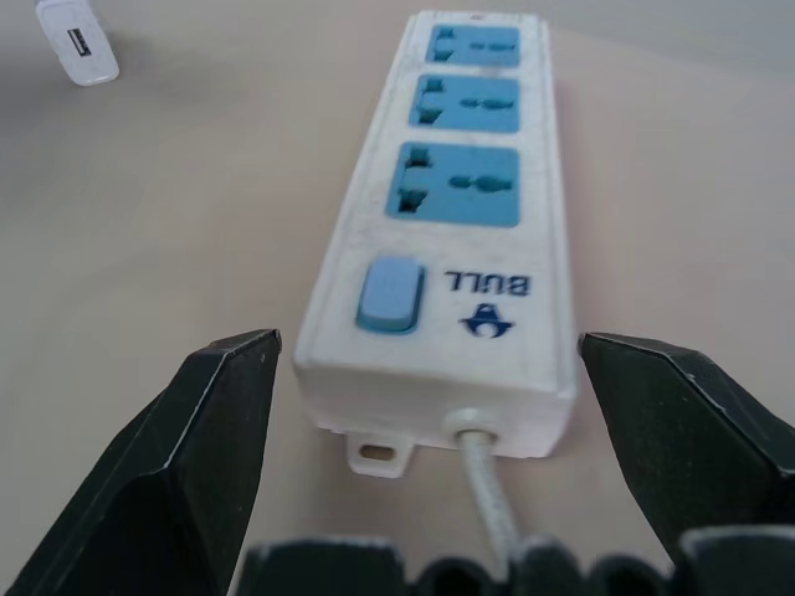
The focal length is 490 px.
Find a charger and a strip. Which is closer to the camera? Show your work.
Charger: pixel (78, 42), depth ≈ 22.9 cm
Strip: pixel (446, 237), depth ≈ 13.1 cm
Compare the depths: 13.1 < 22.9
Closer: strip
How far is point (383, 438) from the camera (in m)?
0.124
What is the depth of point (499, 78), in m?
0.184
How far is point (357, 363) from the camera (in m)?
0.106
